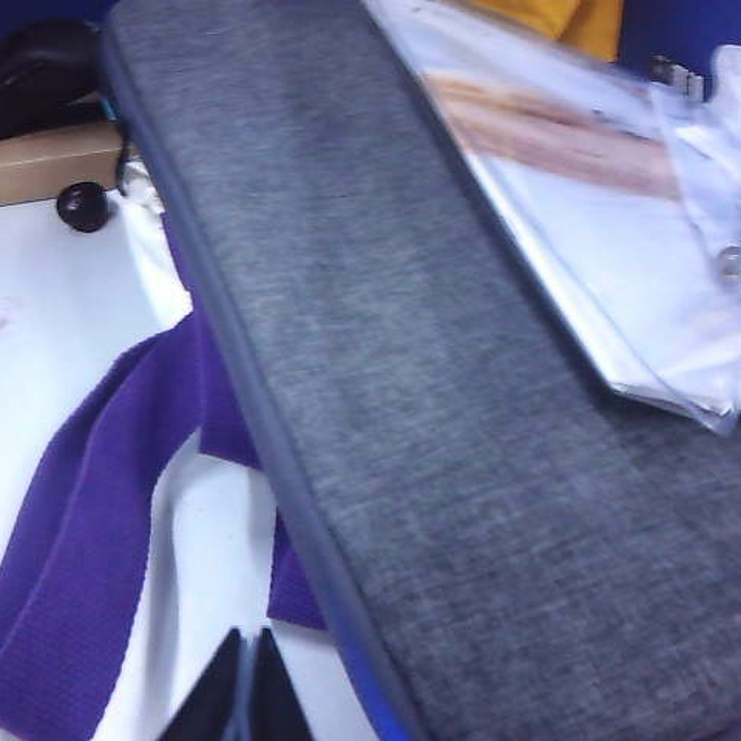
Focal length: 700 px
<question>Which of the small black ball at (85, 206) and the grey fabric case at (429, 388) is the camera farther from?</question>
<answer>The small black ball is further.</answer>
<question>I'd like to know the width of the small black ball at (85, 206). In cm, please.</question>
<answer>That'd be about 2.9 cm.</answer>
